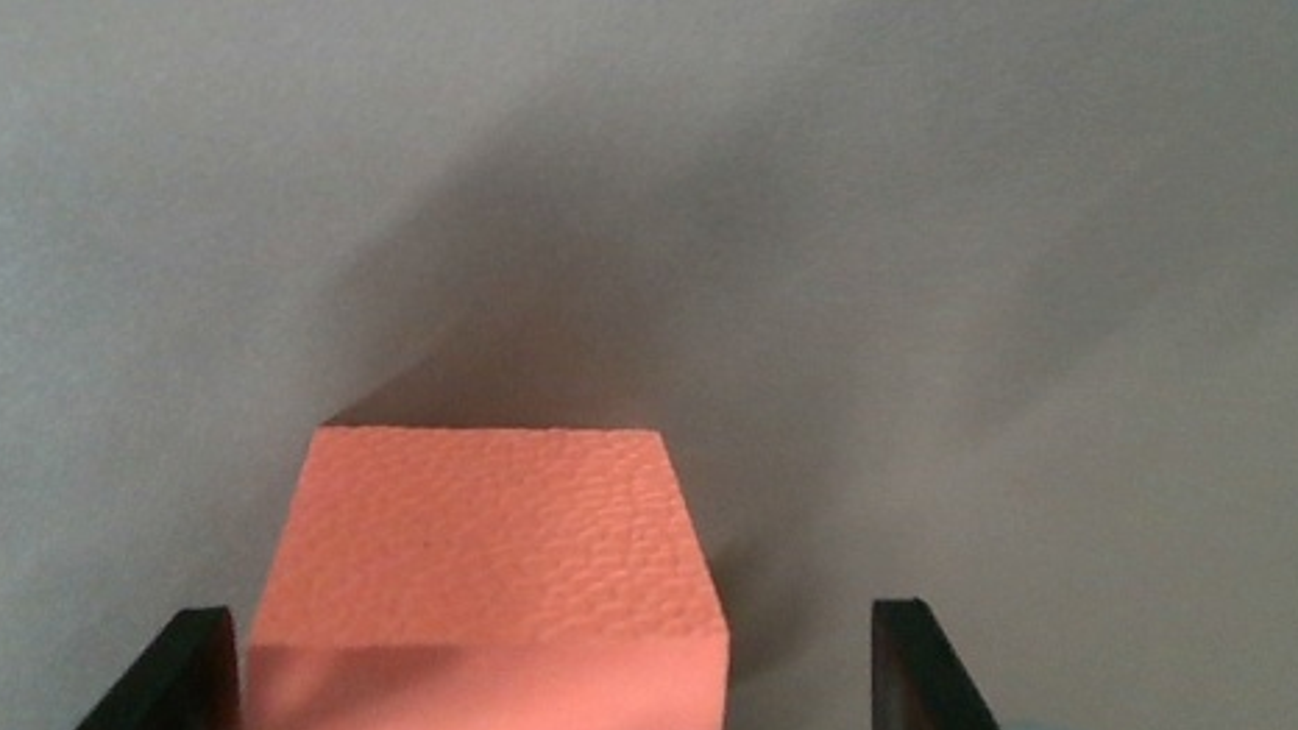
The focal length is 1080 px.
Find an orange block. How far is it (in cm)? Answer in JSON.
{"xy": [491, 653], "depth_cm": 12.5}
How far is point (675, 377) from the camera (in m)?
0.182
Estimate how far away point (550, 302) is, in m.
0.175
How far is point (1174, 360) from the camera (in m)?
0.193
